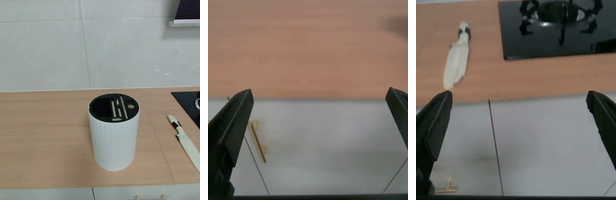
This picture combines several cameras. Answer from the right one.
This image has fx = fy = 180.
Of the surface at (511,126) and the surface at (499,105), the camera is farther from the surface at (511,126).
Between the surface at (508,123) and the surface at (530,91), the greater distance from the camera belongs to the surface at (508,123).
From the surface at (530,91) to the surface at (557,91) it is 49 millimetres.
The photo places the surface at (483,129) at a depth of 400 millimetres.
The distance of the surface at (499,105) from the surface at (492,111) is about 21 millimetres.
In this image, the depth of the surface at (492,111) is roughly 354 millimetres.
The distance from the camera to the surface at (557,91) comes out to 322 millimetres.
